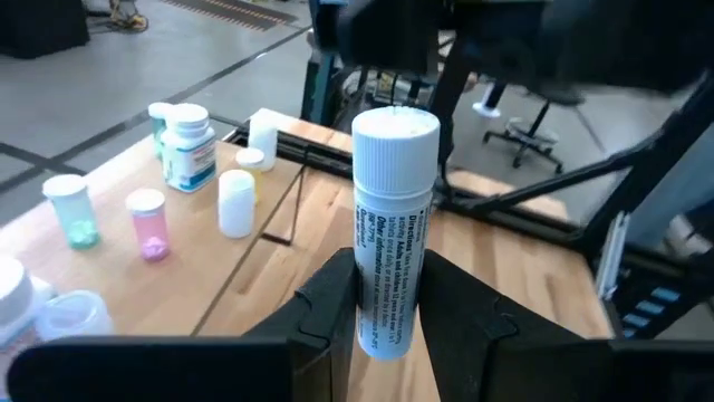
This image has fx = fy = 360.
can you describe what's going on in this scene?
a black gripper is holding a white container with printed directions above a light wooden table. several other small bottles and containers sit on the left side of the table. behind it there's a black metal frame, a grey floor and a wheeled stool.
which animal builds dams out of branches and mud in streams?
beavers build dams out of branches and mud.
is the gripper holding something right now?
yes, it is
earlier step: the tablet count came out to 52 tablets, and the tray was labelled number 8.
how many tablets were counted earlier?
52 tablets
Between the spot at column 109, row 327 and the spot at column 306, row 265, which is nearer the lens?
the spot at column 109, row 327
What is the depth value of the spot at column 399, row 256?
~0.090 m
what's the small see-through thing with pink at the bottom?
it's a small clear container with a white lid and something pink inside.
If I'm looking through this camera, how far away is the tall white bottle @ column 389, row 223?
~0.085 m
